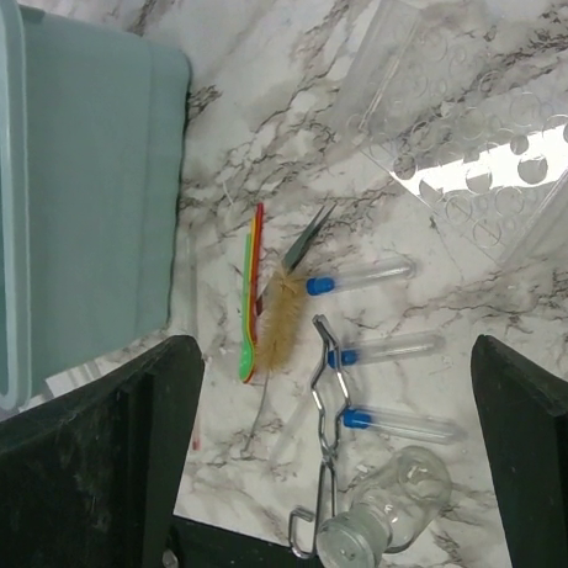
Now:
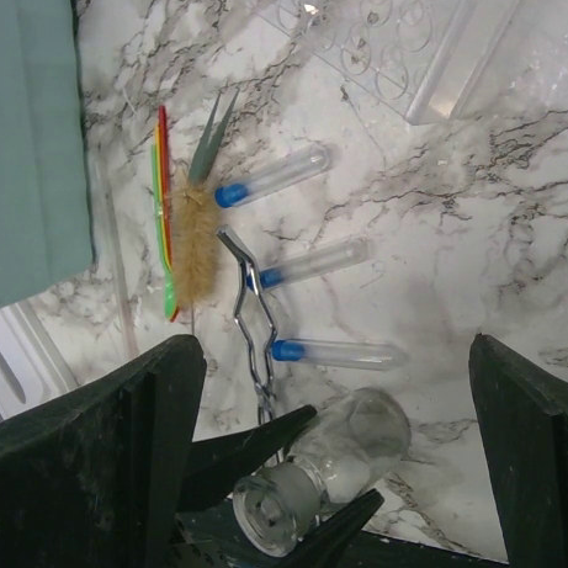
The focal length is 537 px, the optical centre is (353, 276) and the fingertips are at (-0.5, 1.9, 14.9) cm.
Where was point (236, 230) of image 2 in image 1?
[318, 313]
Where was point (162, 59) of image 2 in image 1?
[266, 167]
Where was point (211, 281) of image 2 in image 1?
[288, 353]
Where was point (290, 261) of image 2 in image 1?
[367, 346]
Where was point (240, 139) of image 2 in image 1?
[332, 242]
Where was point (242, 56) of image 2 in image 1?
[343, 178]
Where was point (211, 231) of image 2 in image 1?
[298, 313]
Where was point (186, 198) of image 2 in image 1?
[282, 286]
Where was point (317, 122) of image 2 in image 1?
[405, 240]
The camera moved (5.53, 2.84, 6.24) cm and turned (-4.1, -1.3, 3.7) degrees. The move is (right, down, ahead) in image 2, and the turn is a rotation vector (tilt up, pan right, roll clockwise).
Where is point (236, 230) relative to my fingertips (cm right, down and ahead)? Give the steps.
In image 1: (318, 313)
Lens distortion: small
With the camera's turn undone = (318, 313) rotated by (4.1, 1.3, -3.7) degrees = (332, 276)
Disparity in x = 332 - 236 = 96 px
Pixels from centre = 332 - 353 = -21 px
Depth = (focal length · move right - pixels from centre · move ahead) / disparity = (537 · 5.53 - (-21) · 6.24) / 96 = (2969.61 - (-131.04)) / 96 = 3100.65 / 96 = 32.3 cm
Right of the camera = (x - centre x) · depth / focal length = (236 - 353) · 32.3 / 537 = -7.0 cm
Down from the camera = (y - centre y) · depth / focal length = (230 - 276) · 32.3 / 537 = -2.8 cm
From the fingertips = (right, down, depth) - fingertips = (-7.0, -2.8, 32.3) - (-0.5, 1.9, 14.9) = (-6.5, -4.7, 17.4) cm
Between the fingers? no
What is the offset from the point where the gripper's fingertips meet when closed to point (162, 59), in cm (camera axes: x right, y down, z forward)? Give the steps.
In image 1: (266, 167)
Lens distortion: small
With the camera's turn undone = (266, 167) rotated by (4.1, 1.3, -3.7) degrees = (269, 132)
Disparity in x = 269 - 162 = 107 px
Pixels from centre = 269 - 353 = -84 px
Depth = (focal length · move right - pixels from centre · move ahead) / disparity = (537 · 5.53 - (-84) · 6.24) / 107 = (2969.61 - (-524.16)) / 107 = 3493.77 / 107 = 32.7 cm
Right of the camera ≈ -11.7 cm
Down from the camera ≈ -13.3 cm
From the fingertips = (right, down, depth) - fingertips = (-11.7, -13.3, 32.7) - (-0.5, 1.9, 14.9) = (-11.2, -15.2, 17.8) cm
Between the fingers? no
